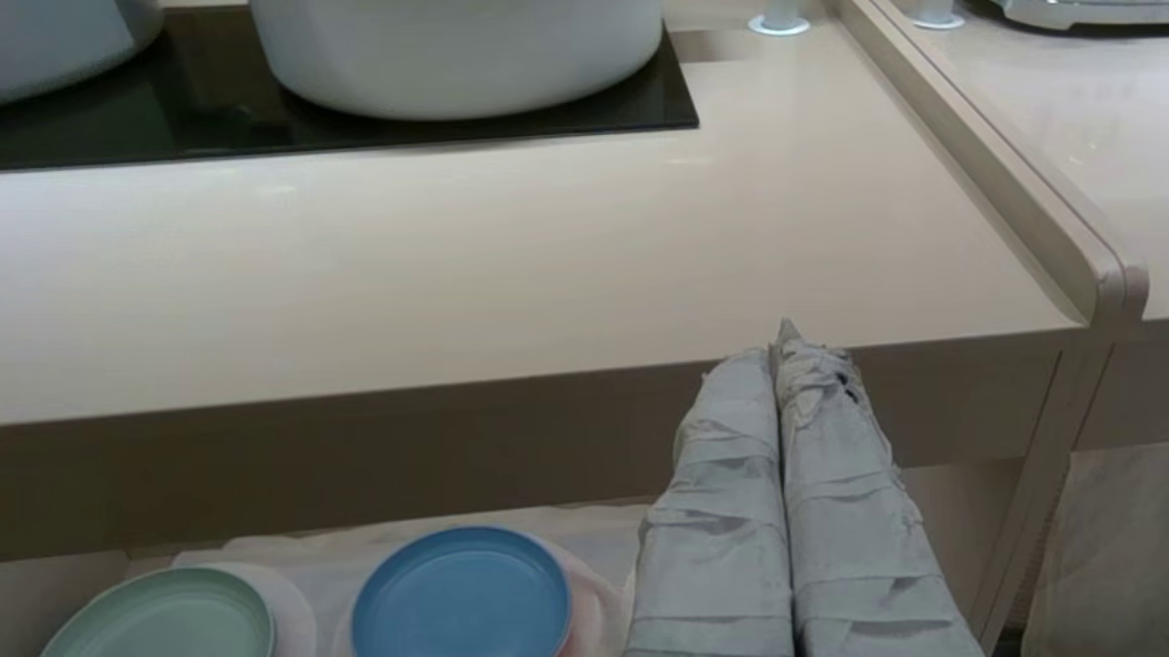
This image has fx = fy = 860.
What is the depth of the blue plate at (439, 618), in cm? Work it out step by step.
True size ≈ 19.1 cm
Opposite edges: (353, 618), (569, 618)
Size in pixels = 569 − 353 = 216 px
Distance = focal length × true size / size in pixels = 860 × 19.1 / 216 = 76.0 cm
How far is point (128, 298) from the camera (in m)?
0.450
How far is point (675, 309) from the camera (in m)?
0.441
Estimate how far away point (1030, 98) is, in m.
0.656
